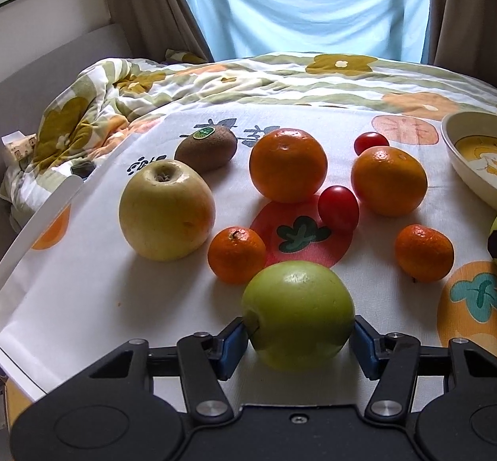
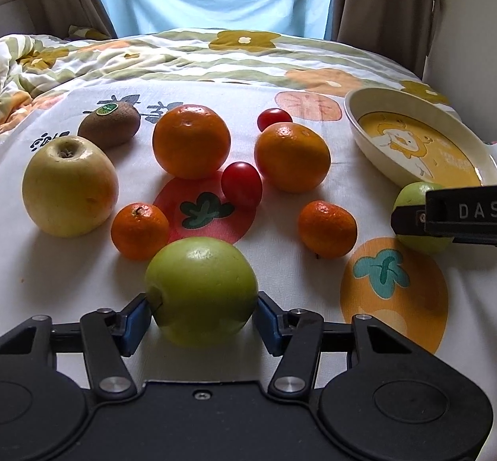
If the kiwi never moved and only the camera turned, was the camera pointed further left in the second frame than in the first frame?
No
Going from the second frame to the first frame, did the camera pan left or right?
Left
